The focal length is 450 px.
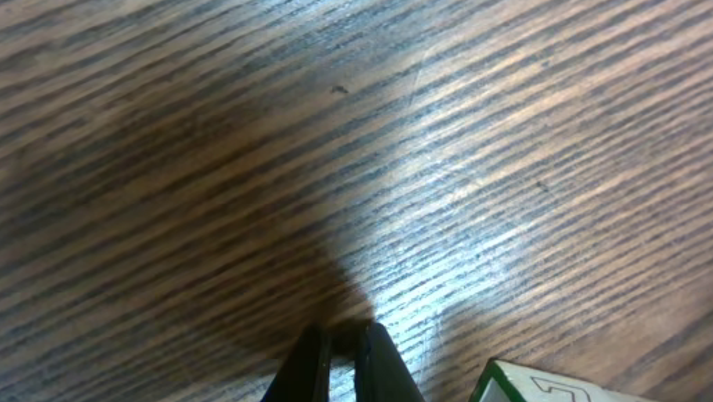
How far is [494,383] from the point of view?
10.4cm

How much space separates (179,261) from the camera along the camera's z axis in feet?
0.283

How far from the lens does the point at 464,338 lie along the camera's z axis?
10.4cm

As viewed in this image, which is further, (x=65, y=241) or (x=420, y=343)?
(x=420, y=343)

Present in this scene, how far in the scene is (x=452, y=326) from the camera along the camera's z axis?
0.103m

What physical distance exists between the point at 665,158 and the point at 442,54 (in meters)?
0.057

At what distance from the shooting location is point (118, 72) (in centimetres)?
7.5

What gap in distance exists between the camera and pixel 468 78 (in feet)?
0.285

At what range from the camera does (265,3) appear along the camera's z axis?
0.250ft

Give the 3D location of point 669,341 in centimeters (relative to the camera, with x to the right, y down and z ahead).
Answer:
(7.8, 3.5, 11.6)

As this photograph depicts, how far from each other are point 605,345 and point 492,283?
0.037 m

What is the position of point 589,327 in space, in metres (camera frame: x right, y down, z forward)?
(0.055, 0.030, 0.110)

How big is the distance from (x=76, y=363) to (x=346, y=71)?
0.259 ft

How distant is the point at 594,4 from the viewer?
0.088 metres

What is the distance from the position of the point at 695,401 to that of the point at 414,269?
0.298 feet

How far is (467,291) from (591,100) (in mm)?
47

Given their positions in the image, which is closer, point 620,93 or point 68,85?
point 68,85

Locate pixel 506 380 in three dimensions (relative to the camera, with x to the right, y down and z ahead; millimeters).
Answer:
(33, 39, 101)

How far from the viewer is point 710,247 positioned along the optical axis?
4.33 inches

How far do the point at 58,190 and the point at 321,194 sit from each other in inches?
1.89
